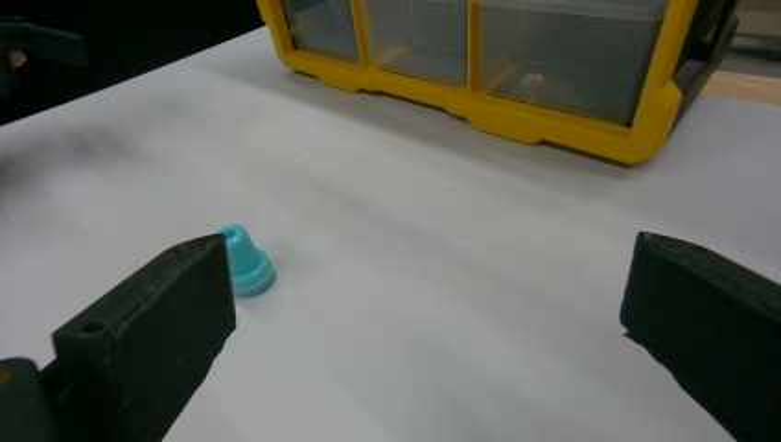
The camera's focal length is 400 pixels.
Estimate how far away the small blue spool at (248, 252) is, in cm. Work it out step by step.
Actual span: about 3.8 cm
Edges: (243, 228), (257, 295)
Span in the image = sqrt((257 - 243)^2 + (295 - 228)^2) = 68 px
Distance = focal length * actual span / span in the image = 400 * 3.8 / 68 = 22.4 cm
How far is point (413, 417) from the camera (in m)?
0.160
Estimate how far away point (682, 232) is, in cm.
21.0
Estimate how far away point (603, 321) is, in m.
0.179
